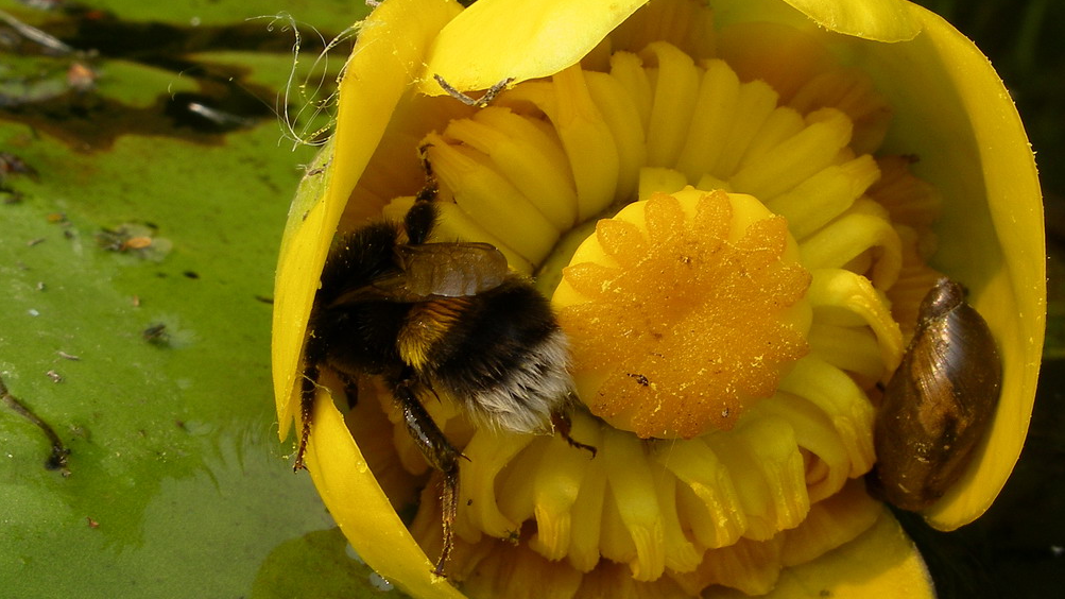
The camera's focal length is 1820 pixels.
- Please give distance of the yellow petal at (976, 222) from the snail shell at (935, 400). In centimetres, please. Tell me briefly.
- The distance is about 1.2 centimetres.
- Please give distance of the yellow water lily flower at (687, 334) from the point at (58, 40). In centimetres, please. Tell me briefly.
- The distance is about 5.6 centimetres.
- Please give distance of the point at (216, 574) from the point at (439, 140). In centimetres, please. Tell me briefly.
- The distance is about 2.6 centimetres.
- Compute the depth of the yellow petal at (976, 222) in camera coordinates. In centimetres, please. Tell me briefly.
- 10.1 centimetres from the camera.
